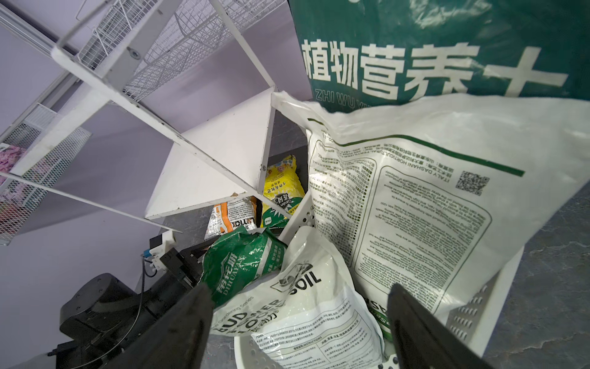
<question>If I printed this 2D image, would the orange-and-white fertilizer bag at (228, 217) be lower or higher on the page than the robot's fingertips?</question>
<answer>The orange-and-white fertilizer bag at (228, 217) is higher in the 2D image.</answer>
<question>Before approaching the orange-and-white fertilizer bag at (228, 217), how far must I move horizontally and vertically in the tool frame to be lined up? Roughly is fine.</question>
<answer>Aligning the claw with the orange-and-white fertilizer bag at (228, 217) in the end effector's frame takes 6 in to the left and 6 in down.</answer>
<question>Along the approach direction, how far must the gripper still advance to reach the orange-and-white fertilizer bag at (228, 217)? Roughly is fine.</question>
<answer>The axial distance from the jaws to the orange-and-white fertilizer bag at (228, 217) is 11 in.</answer>
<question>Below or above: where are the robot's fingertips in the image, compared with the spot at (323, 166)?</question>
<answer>The robot's fingertips appear below the spot at (323, 166) in the image.</answer>
